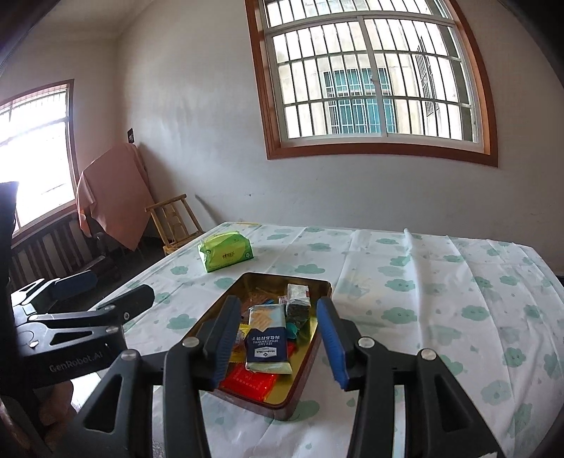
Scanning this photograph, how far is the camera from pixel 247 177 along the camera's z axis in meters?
1.530

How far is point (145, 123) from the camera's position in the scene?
69.45 inches

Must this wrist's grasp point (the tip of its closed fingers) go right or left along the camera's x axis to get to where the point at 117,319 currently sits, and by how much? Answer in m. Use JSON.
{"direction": "left", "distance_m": 0.095}

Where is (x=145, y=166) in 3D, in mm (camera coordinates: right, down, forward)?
(-1504, -878, 2011)

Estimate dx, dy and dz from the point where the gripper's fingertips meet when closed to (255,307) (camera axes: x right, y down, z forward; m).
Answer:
(-0.037, 0.066, 0.208)

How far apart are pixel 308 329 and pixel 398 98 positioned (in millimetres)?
1502

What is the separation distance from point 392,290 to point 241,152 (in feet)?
4.644

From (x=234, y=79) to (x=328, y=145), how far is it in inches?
34.15

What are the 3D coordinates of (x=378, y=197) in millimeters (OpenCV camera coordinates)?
(605, -281, 1183)

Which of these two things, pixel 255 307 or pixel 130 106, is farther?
pixel 130 106

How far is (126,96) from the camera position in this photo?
172.0cm

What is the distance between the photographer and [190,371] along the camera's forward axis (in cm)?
6.2

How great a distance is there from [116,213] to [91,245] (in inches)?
22.48

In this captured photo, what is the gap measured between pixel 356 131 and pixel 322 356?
1.431m

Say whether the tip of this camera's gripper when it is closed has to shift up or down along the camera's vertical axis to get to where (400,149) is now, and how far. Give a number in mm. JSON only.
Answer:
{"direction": "up", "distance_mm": 573}

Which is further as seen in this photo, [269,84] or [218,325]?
[269,84]

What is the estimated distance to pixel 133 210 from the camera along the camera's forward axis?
6.276ft

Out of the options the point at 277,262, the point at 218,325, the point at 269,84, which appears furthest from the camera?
the point at 269,84

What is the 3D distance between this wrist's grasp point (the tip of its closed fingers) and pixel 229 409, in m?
0.205

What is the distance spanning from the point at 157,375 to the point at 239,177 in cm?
161.9

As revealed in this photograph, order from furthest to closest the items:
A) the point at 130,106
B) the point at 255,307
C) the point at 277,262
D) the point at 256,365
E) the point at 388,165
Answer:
the point at 130,106
the point at 388,165
the point at 277,262
the point at 255,307
the point at 256,365

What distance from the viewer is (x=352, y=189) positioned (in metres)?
1.241

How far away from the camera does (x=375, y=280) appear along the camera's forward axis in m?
0.423

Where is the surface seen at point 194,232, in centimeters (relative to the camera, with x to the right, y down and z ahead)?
(-76.3, -10.4, 188.4)

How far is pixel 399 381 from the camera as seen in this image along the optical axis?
63 millimetres

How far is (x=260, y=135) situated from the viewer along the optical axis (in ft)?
4.434

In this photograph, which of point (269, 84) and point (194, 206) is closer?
point (269, 84)
